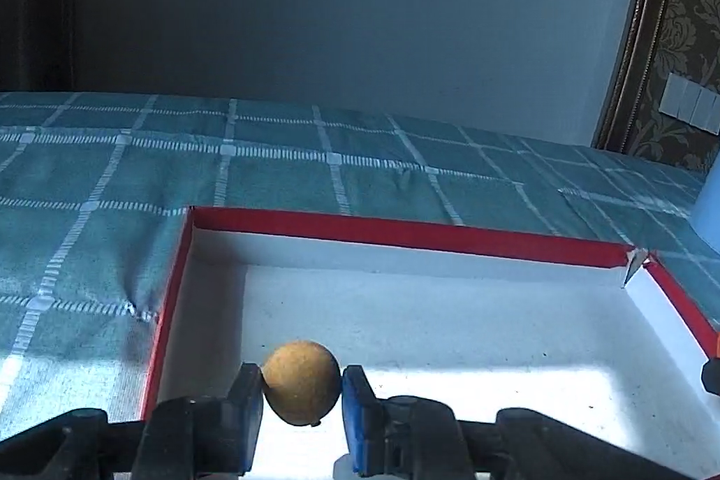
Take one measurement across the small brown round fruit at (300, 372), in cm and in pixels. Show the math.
Physical size: about 2.4 cm
Edge pixels: (297, 340), (307, 425)
Size in pixels = sqrt((307 - 297)^2 + (425 - 340)^2) = 86 px
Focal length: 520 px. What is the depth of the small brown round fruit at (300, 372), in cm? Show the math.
Depth = focal length * physical size / size in pixels = 520 * 2.4 / 86 = 14.5 cm
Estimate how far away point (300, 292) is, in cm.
28.3
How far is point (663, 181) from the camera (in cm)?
61.3
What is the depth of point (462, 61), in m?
1.014
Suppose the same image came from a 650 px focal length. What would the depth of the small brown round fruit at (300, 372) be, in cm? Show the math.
Depth = focal length * physical size / size in pixels = 650 * 2.4 / 86 = 18.1 cm
